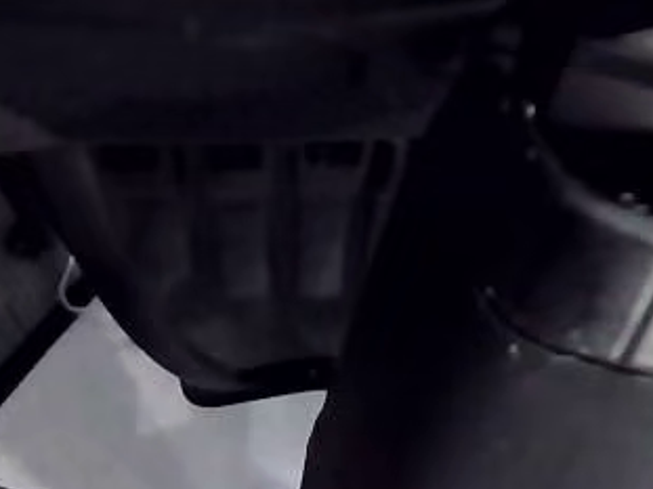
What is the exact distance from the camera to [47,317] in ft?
3.555

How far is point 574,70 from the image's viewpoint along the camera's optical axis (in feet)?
0.167

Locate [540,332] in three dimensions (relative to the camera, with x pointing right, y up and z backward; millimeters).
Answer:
(16, -7, -46)

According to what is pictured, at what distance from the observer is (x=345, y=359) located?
0.060 metres

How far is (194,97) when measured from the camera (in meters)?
0.066

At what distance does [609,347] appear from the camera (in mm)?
45

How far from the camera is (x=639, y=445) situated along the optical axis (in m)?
0.048

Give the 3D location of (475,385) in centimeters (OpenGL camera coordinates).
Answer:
(1.2, -1.1, -4.8)

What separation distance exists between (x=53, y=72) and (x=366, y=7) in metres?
0.028

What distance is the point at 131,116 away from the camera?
0.072 meters

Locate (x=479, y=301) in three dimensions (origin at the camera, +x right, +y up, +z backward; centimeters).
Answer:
(1.1, -0.4, -4.7)

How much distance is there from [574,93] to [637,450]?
0.028 metres

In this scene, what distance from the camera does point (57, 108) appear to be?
68 millimetres

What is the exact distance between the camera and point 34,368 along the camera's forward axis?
38.83 inches

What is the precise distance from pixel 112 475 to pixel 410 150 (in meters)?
0.886
